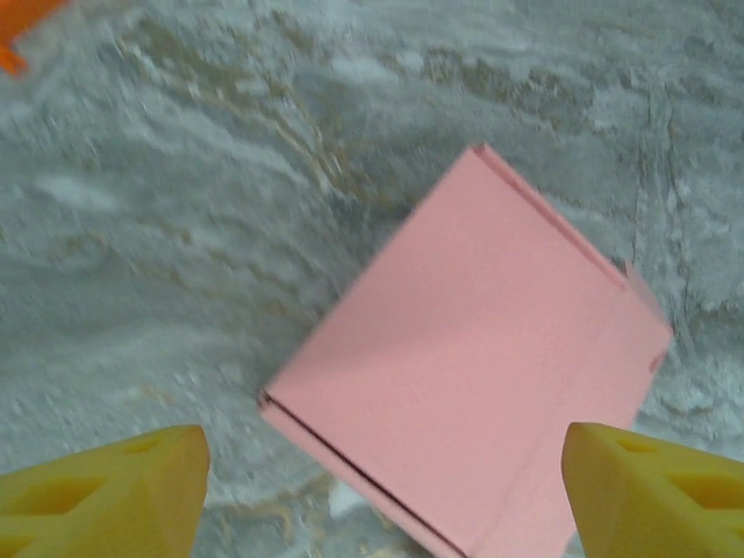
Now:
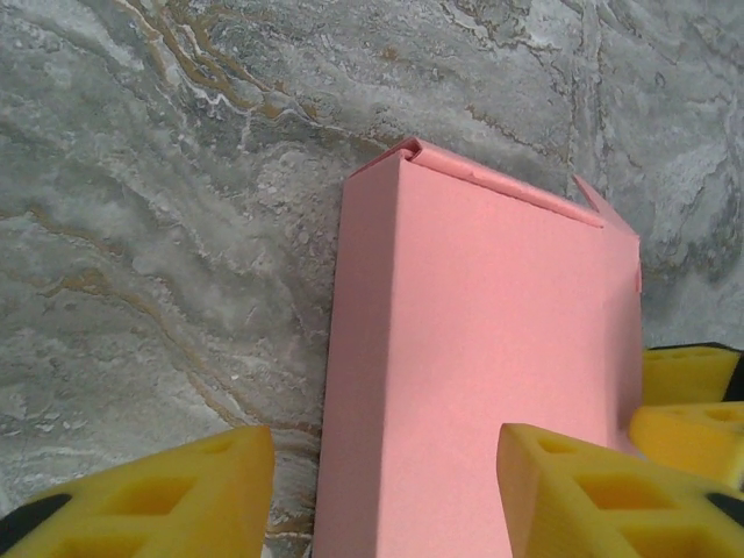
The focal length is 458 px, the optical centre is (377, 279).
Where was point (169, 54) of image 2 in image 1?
[322, 173]
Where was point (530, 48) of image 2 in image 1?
[594, 132]
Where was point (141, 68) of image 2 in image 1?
[307, 183]
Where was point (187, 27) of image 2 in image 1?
[333, 156]
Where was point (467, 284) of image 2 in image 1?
[514, 311]
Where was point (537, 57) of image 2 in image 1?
[601, 138]
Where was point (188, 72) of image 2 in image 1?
[333, 183]
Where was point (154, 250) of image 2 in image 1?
[310, 290]
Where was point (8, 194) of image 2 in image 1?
[239, 258]
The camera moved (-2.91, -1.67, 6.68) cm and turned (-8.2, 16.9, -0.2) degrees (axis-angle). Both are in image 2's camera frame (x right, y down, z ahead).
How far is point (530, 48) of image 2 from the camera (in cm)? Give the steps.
In image 1: (594, 132)
Lens distortion: small
Without the rotation = (594, 132) rotated by (8.2, -16.9, 0.2) degrees = (453, 73)
Parallax in x = 453 − 530 = -77 px
Pixels from centre = 453 − 377 = 76 px
Depth = (focal length × move right − pixels from centre × move ahead) ÷ parallax = (458 × (-2.91) − 76 × 6.68) ÷ (-77) = (-1332.78 − 507.68) ÷ (-77) = -1840.46 ÷ (-77) = 23.9 cm
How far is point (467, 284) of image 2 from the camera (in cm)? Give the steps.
In image 1: (514, 311)
Lens distortion: small
Without the rotation = (514, 311) rotated by (8.2, -16.9, 0.2) degrees = (375, 245)
Parallax in x = 375 − 467 = -92 px
Pixels from centre = 375 − 377 = -2 px
Depth = (focal length × move right − pixels from centre × move ahead) ÷ parallax = (458 × (-2.91) − (-2) × 6.68) ÷ (-92) = (-1332.78 − (-13.36)) ÷ (-92) = -1319.42 ÷ (-92) = 14.3 cm
